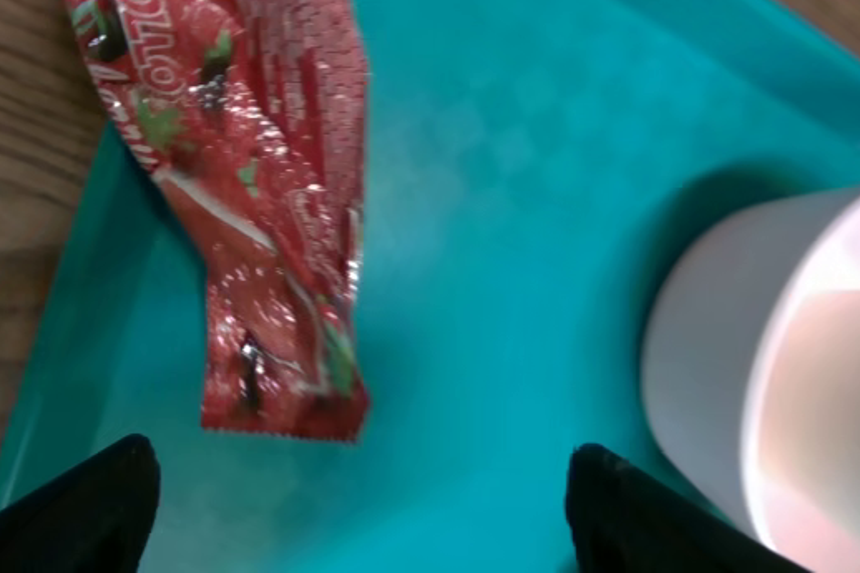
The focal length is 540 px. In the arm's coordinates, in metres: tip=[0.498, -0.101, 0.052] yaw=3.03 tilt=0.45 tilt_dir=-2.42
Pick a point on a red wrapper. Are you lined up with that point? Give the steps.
Red wrapper: pixel (224, 55)
Spot straight below the gripper: (317, 401)
Offset right in the image ≈ -0.021 m
Offset up in the image ≈ 0.076 m
Image right, in the arm's axes = (cos(yaw), sin(yaw)) = (cos(3.03), sin(3.03)) = (-0.994, 0.111)
Image up, in the arm's axes = (-sin(yaw), cos(yaw)) = (-0.111, -0.994)
Move = offset right × image right + offset up × image up = -0.021 × (-0.994, 0.111) + 0.076 × (-0.111, -0.994) = (0.012, -0.078) m
Goal = tip + move = (0.498, -0.101) + (0.012, -0.078) = (0.510, -0.179) m
Distance to move = √(0.012² + (-0.078)²) = 0.079 m
Lined up (within 0.02 m)? 0.079 ≥ 0.02, so no
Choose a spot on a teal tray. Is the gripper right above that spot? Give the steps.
Teal tray: pixel (605, 107)
Spot straight below the gripper: (317, 401)
Offset right in the image ≈ 0.091 m
Offset up in the image ≈ 0.076 m
Image right, in the arm's axes = (cos(yaw), sin(yaw)) = (cos(3.03), sin(3.03)) = (-0.994, 0.111)
Image up, in the arm's axes = (-sin(yaw), cos(yaw)) = (-0.111, -0.994)
Move = offset right × image right + offset up × image up = 0.091 × (-0.994, 0.111) + 0.076 × (-0.111, -0.994) = (-0.099, -0.065) m
Goal = tip + move = (0.498, -0.101) + (-0.099, -0.065) = (0.399, -0.166) m
Distance to move = √((-0.099)² + (-0.065)²) = 0.118 m
Lined up (within 0.02 m)? 0.118 ≥ 0.02, so no
